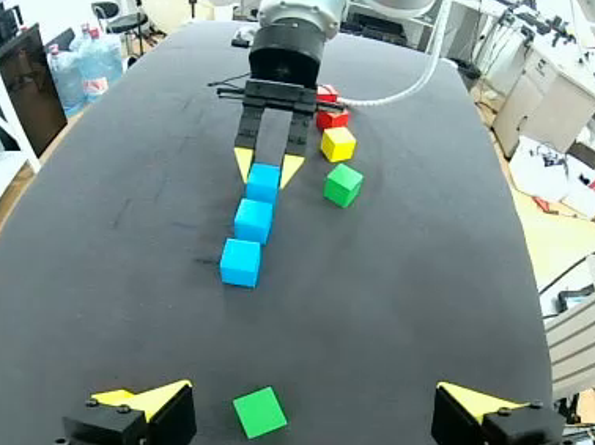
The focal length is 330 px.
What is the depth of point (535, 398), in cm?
27.4
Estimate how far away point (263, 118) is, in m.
0.430
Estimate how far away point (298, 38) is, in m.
0.247
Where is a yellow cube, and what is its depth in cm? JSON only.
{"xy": [337, 140], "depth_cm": 37.7}
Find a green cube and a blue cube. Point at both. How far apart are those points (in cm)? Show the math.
Green cube: at (260, 412), depth ≈ 21.9 cm
Blue cube: at (240, 260), depth ≈ 27.9 cm
Offset across the image ≈ 11.3 cm
Depth offset = 27.9 - 21.9 = 6.0 cm
Total distance = sqrt(offset across the image^2 + depth offset^2) = sqrt(11.3^2 + 6.0^2) = 12.8 cm
